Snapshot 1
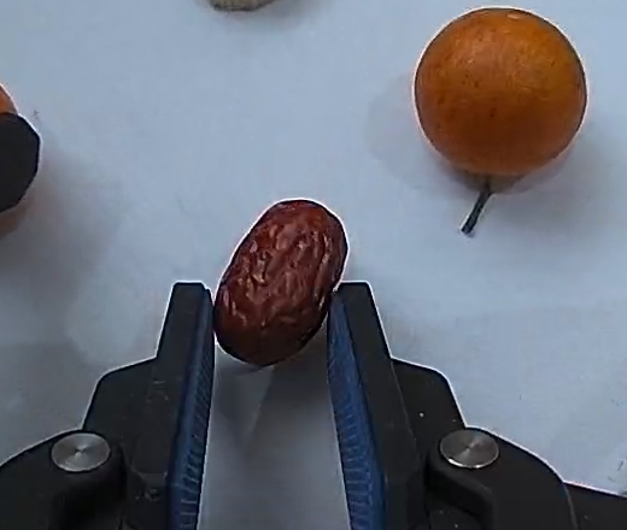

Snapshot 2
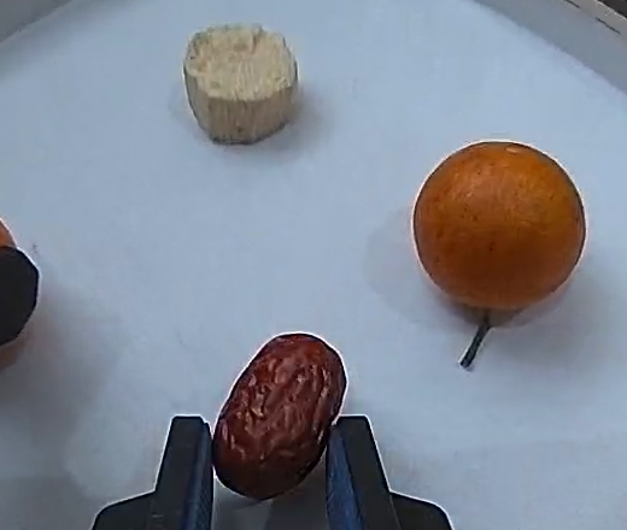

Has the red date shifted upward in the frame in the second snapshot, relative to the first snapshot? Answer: no
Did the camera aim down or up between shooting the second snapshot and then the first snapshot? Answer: down
